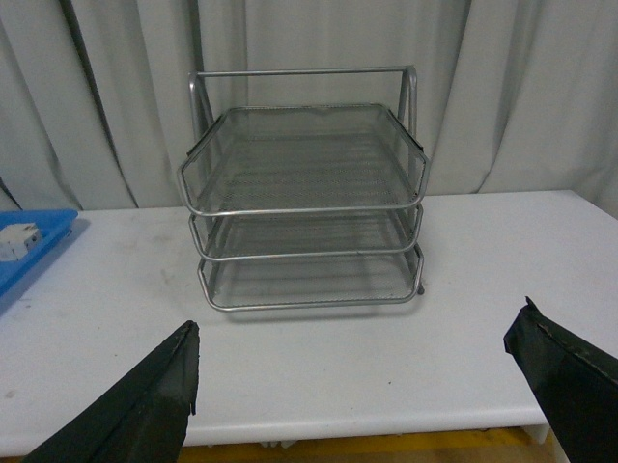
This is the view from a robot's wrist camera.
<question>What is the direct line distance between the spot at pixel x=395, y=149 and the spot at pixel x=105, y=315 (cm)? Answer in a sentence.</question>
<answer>A straight line from the spot at pixel x=395, y=149 to the spot at pixel x=105, y=315 would be 46.1 centimeters long.</answer>
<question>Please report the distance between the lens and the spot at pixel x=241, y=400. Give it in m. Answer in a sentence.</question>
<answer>Measured from the camera, the spot at pixel x=241, y=400 is 0.385 meters away.</answer>
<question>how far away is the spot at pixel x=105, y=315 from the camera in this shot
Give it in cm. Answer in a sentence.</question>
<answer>From the viewpoint of this photo, the spot at pixel x=105, y=315 is 50.3 centimeters away.</answer>
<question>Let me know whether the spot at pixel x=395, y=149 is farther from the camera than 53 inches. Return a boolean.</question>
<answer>False</answer>
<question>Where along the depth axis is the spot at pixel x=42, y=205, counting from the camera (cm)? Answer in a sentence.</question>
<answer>Seen from the camera, the spot at pixel x=42, y=205 lies at a depth of 75.1 centimeters.</answer>
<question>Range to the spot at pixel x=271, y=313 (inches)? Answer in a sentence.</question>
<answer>Looking through the camera, the spot at pixel x=271, y=313 is about 19.5 inches away.</answer>
